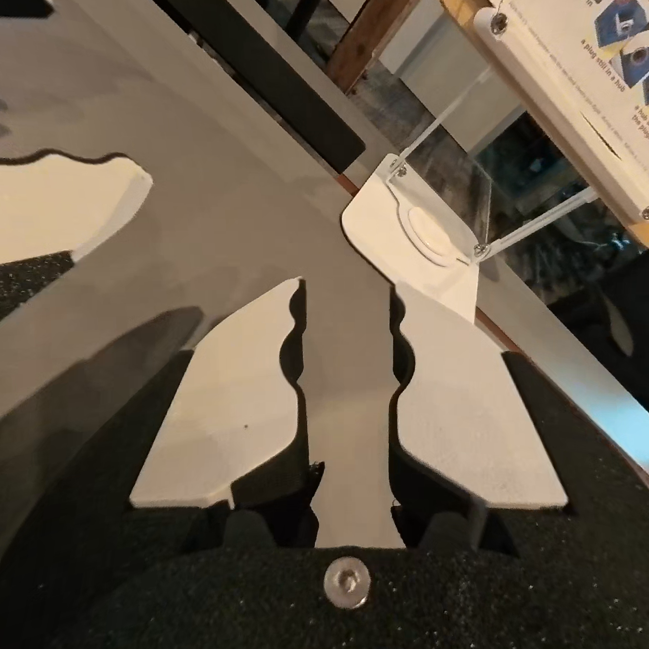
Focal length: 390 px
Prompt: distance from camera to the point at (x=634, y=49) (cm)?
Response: 25.9 centimetres

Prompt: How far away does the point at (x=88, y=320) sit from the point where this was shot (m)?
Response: 0.173 metres

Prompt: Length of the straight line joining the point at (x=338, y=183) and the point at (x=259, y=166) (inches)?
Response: 3.4 inches

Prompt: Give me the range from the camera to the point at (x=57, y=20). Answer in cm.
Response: 24.7 centimetres

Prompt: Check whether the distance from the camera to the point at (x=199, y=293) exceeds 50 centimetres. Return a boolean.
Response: false

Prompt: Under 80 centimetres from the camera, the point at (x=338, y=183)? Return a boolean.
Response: true

